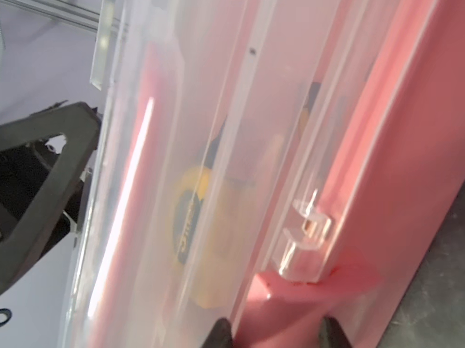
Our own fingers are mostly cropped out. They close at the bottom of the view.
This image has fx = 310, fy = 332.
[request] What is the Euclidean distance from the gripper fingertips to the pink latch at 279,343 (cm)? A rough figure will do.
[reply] 1
